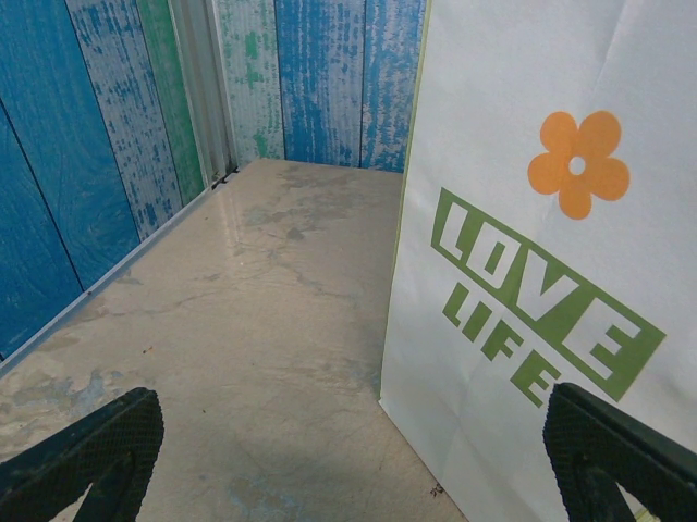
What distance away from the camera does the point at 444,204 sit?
14.2cm

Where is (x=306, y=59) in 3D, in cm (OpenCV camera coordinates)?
(-4.7, -21.8, 45.5)

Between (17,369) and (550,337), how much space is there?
0.291 metres

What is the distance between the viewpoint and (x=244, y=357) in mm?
260

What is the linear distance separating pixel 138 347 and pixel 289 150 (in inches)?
12.67

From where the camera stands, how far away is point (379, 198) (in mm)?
426

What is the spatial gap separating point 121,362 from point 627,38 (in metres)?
0.281

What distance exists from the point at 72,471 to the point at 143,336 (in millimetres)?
226

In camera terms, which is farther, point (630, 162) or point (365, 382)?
point (365, 382)

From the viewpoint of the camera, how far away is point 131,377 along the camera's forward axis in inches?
9.72

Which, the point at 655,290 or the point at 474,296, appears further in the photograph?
the point at 474,296

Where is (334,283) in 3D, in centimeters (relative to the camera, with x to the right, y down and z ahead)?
(-1.2, 1.6, 31.7)

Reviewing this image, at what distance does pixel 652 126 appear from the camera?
85 mm

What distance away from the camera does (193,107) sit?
47.0 cm

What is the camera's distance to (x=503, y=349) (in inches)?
5.36

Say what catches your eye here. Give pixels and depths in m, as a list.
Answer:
- bag (490,141): 0.119 m

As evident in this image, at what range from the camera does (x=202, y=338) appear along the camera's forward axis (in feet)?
0.892
